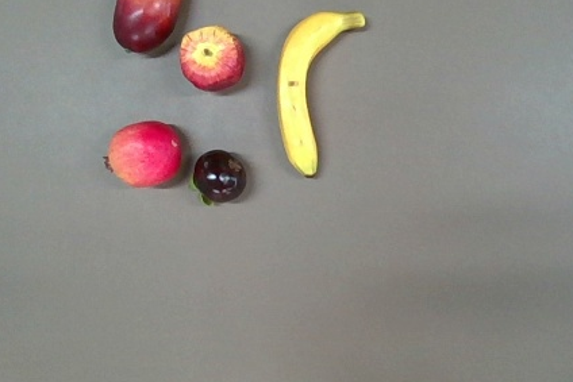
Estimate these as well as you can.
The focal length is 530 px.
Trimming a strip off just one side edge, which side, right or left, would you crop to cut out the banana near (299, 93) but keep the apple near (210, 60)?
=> Right.
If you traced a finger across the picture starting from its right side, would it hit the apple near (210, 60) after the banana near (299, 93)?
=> Yes.
